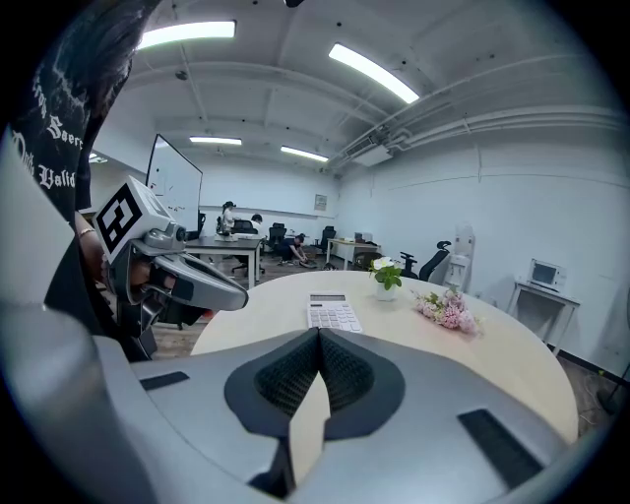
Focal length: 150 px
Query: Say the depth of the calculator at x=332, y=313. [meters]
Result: 0.36 m
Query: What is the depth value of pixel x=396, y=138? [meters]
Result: 2.38 m
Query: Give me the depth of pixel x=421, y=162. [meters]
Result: 2.47 m
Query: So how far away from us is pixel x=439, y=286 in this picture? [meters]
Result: 0.65 m
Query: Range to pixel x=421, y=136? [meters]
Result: 1.95 m
